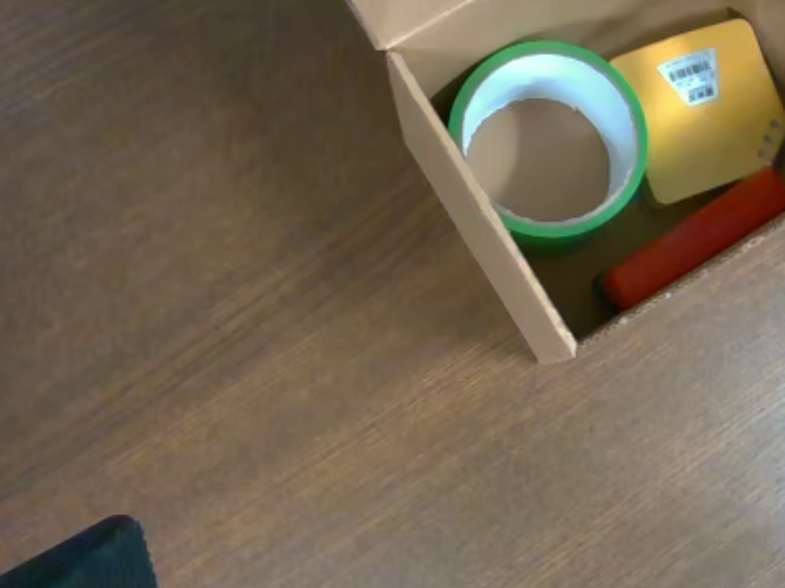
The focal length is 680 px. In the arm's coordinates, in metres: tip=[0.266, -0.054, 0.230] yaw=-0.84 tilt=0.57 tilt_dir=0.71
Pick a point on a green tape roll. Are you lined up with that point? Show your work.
Green tape roll: at (553, 70)
Spot straight below the gripper: (480, 431)
Error right in the picture ≈ 0.033 m
Error up in the picture ≈ 0.170 m
Picture right, in the arm's axes = (cos(yaw), sin(yaw)) = (cos(-0.84), sin(-0.84)) = (0.667, -0.745)
Picture up, in the arm's axes = (-sin(yaw), cos(yaw)) = (0.745, 0.667)
Move = error right × picture right + error up × picture up = 0.033 × (0.667, -0.745) + 0.170 × (0.745, 0.667) = (0.149, 0.089) m
New position = tip + move = (0.266, -0.054) + (0.149, 0.089) = (0.415, 0.035) m
Distance to move = √(0.149² + 0.089²) = 0.174 m
Lined up (within 0.02 m)? 0.174 ≥ 0.02, so no
